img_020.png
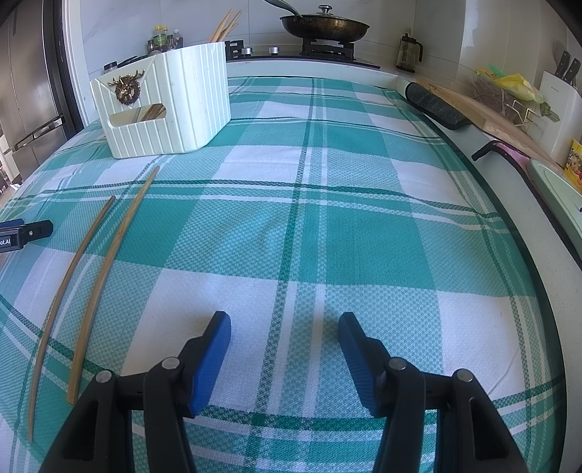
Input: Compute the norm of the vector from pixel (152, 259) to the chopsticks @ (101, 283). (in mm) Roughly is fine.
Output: approx. 44 mm
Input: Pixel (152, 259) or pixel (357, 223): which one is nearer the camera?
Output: pixel (152, 259)
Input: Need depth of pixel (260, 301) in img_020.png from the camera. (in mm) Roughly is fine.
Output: approx. 129 mm
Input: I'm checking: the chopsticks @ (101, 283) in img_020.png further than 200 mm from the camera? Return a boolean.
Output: false
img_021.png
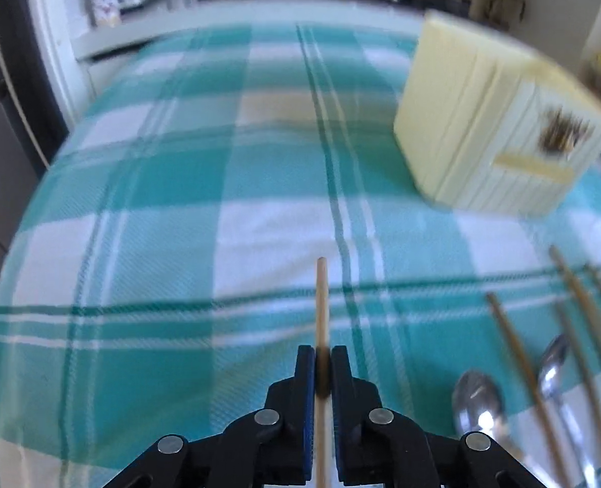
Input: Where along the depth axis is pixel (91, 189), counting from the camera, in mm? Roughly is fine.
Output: approx. 225 mm
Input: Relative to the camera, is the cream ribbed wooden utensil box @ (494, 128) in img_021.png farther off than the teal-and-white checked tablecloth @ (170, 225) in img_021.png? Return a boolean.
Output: false
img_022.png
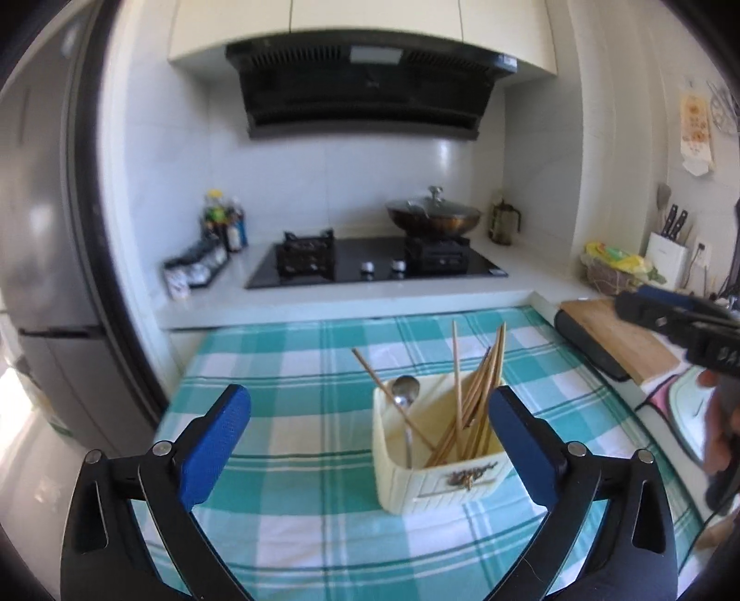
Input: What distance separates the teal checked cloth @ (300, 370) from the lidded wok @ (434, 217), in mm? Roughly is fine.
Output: approx. 543 mm
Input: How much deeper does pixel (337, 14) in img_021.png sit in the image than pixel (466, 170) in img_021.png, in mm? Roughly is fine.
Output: approx. 268 mm
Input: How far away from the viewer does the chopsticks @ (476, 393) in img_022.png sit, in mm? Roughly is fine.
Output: approx. 327 mm
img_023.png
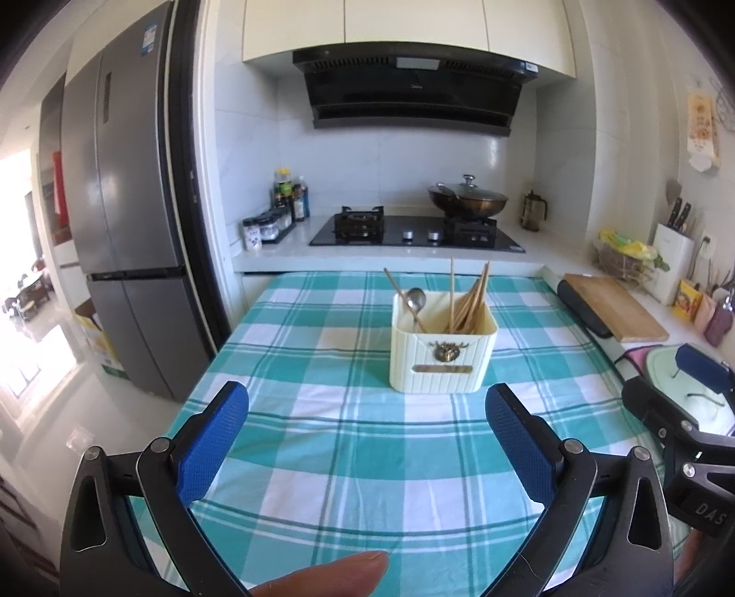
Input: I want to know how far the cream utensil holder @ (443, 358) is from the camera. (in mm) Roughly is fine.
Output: approx. 405 mm
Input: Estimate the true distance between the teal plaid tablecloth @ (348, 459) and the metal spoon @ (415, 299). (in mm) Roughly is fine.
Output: approx. 286 mm
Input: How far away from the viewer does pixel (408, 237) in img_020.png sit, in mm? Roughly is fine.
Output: approx. 165 mm
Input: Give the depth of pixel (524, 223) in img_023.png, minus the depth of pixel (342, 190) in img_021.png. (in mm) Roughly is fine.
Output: 936 mm
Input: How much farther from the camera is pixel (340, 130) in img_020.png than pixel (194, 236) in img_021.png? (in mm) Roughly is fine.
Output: 94 mm
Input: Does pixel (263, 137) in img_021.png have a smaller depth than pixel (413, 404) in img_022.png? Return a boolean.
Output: true
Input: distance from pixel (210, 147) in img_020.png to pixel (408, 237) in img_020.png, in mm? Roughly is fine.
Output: approx. 229 mm
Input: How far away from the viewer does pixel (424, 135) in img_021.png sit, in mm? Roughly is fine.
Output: approx. 224 mm
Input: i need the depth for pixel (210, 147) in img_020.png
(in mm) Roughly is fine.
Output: approx. 258 mm
